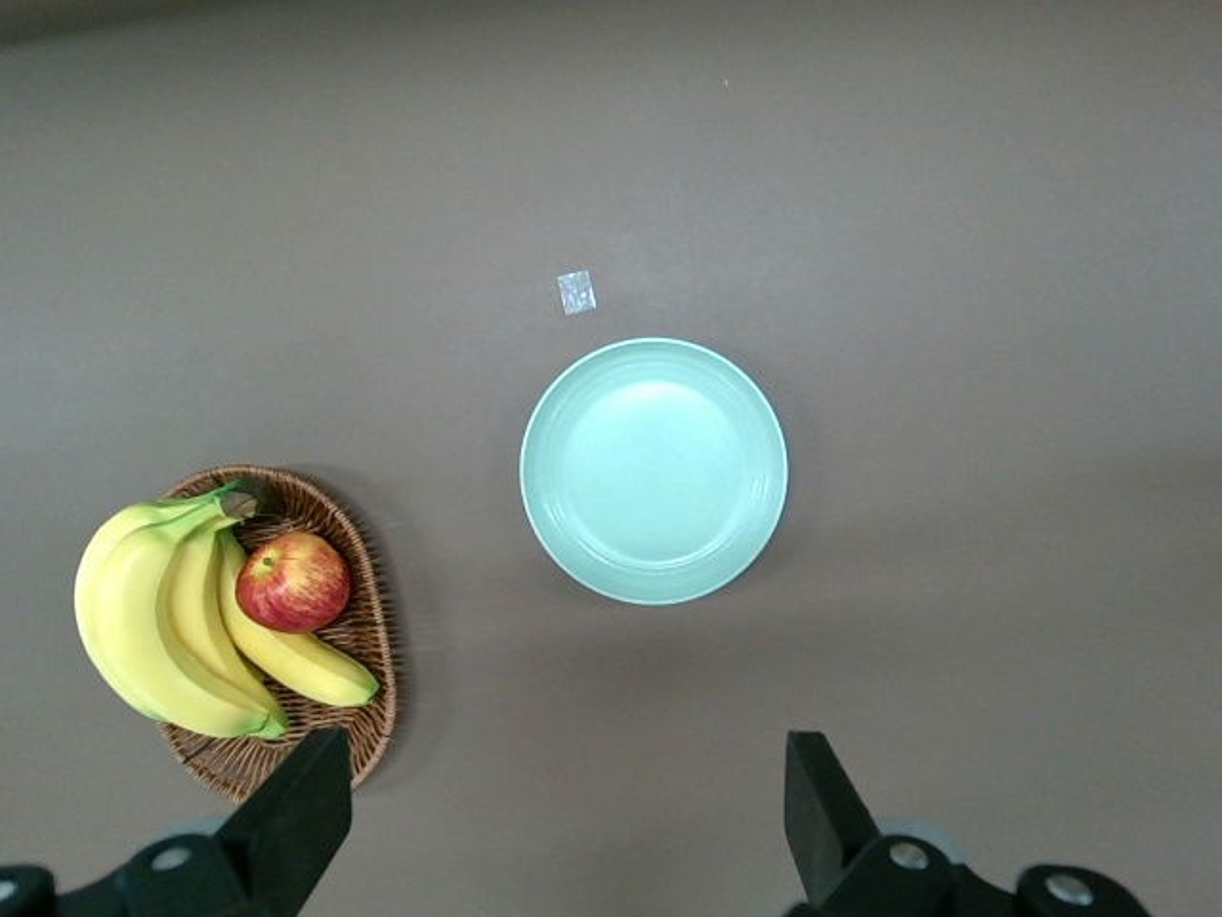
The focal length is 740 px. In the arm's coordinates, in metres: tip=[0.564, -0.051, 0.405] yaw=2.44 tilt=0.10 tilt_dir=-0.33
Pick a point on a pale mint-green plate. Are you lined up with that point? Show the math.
Pale mint-green plate: pixel (655, 467)
Spot straight below the gripper: (651, 482)
Gap right in the image ≈ 0.003 m
Gap up in the image ≈ 0.012 m
Image right, in the arm's axes = (cos(yaw), sin(yaw)) = (cos(2.44), sin(2.44)) = (-0.764, 0.645)
Image up, in the arm's axes = (-sin(yaw), cos(yaw)) = (-0.645, -0.764)
Move = gap right * image right + gap up * image up = 0.003 * (-0.764, 0.645) + 0.012 * (-0.645, -0.764) = (-0.010, -0.007) m
Target = tip + move = (0.564, -0.051) + (-0.010, -0.007) = (0.554, -0.058) m
Distance to move = sqrt((-0.010)^2 + (-0.007)^2) = 0.012 m
Lined up (within 0.02 m)? 0.012 < 0.02, so yes
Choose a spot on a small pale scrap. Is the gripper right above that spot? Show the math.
Small pale scrap: pixel (575, 285)
Spot straight below the gripper: (651, 482)
Gap right in the image ≈ -0.056 m
Gap up in the image ≈ 0.150 m
Image right, in the arm's axes = (cos(yaw), sin(yaw)) = (cos(2.44), sin(2.44)) = (-0.764, 0.645)
Image up, in the arm's axes = (-sin(yaw), cos(yaw)) = (-0.645, -0.764)
Move = gap right * image right + gap up * image up = -0.056 * (-0.764, 0.645) + 0.150 * (-0.645, -0.764) = (-0.054, -0.151) m
Target = tip + move = (0.564, -0.051) + (-0.054, -0.151) = (0.510, -0.202) m
Distance to move = sqrt((-0.054)^2 + (-0.151)^2) = 0.160 m
Lined up (within 0.02 m)? 0.160 >= 0.02, so no
